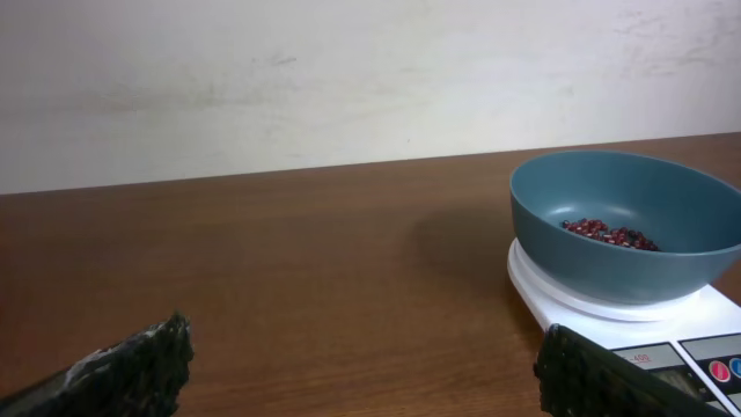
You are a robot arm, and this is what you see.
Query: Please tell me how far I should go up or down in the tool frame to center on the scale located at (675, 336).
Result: 13.1 cm down
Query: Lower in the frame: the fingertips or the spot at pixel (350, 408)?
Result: the spot at pixel (350, 408)
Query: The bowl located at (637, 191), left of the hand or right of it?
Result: right
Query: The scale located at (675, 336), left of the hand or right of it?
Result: right
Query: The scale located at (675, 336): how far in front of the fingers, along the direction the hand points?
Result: 13.3 cm
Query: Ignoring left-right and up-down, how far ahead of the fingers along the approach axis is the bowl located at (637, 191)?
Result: 25.6 cm
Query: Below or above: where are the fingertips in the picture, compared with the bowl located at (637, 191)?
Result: below
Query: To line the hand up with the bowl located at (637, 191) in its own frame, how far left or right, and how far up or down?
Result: 25.3 cm right and 6.9 cm down
